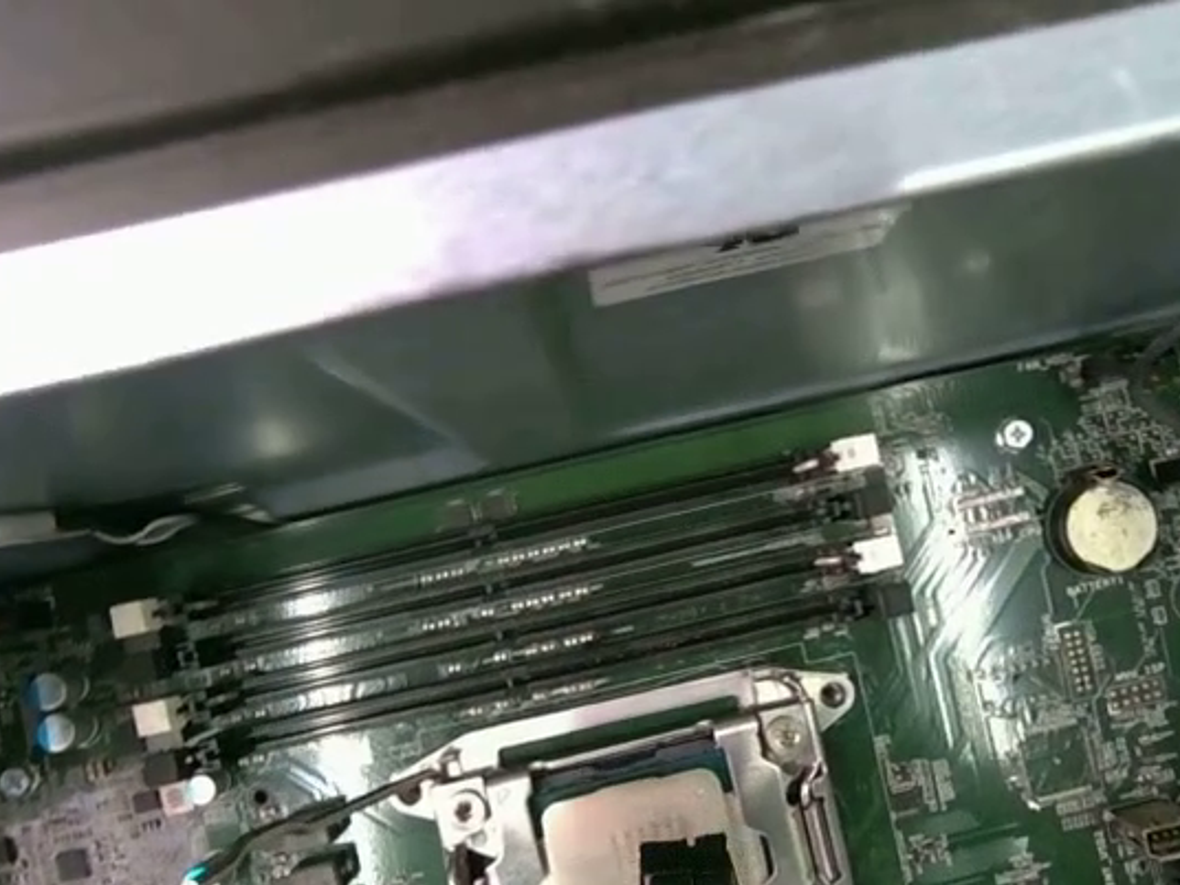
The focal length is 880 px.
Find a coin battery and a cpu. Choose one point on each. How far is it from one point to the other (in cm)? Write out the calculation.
Coin battery: pixel (1104, 522), depth ≈ 18.6 cm
Cpu: pixel (617, 820), depth ≈ 18.1 cm
Gap across the image ≈ 12.1 cm
Depth gap = 18.6 - 18.1 = 0.5 cm
Straight-line distance = √(gap across the image² + depth gap²) = √(12.1² + 0.5²) = 12.1 cm
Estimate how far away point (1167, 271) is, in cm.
14.1
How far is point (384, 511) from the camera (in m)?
0.189
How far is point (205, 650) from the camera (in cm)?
18.2
